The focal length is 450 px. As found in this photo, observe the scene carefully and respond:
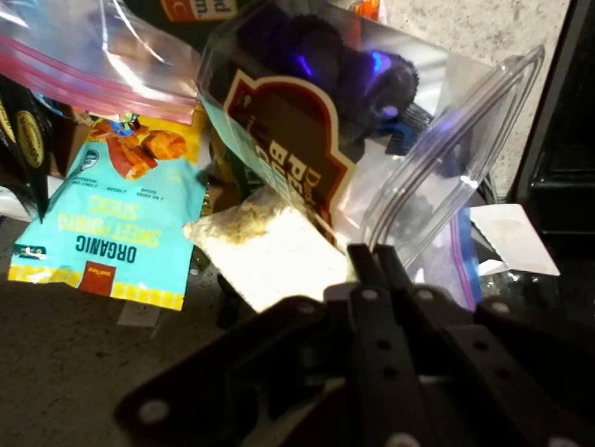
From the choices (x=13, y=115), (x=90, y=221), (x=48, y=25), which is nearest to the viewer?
(x=48, y=25)

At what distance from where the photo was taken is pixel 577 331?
112 millimetres

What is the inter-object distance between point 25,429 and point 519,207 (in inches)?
29.11

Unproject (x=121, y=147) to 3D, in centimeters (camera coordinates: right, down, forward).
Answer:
(-24.1, -10.4, 61.7)

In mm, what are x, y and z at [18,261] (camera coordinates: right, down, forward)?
(-373, 50, 598)

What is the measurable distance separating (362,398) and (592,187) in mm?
729

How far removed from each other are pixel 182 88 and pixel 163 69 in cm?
2.1

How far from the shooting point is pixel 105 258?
0.59 metres

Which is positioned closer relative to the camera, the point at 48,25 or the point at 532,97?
the point at 48,25

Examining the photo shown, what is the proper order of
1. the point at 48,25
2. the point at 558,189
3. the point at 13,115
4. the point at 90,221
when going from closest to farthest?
the point at 48,25 < the point at 13,115 < the point at 90,221 < the point at 558,189

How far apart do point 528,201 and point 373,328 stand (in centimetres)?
68.2

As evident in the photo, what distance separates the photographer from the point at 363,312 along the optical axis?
11.8 cm

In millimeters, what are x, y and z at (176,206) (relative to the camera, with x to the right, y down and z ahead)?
(-157, -22, 586)

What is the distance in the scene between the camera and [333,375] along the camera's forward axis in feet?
0.41

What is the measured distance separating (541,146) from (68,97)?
601 millimetres

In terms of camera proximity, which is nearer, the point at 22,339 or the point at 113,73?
the point at 113,73

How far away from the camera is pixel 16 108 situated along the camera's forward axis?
52.1 cm

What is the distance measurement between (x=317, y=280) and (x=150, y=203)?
29.4cm

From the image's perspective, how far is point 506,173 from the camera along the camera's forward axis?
738 mm

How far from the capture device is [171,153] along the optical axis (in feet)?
2.04

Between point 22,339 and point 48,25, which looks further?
point 22,339

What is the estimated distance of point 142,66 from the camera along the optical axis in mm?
369

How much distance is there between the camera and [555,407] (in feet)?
0.26
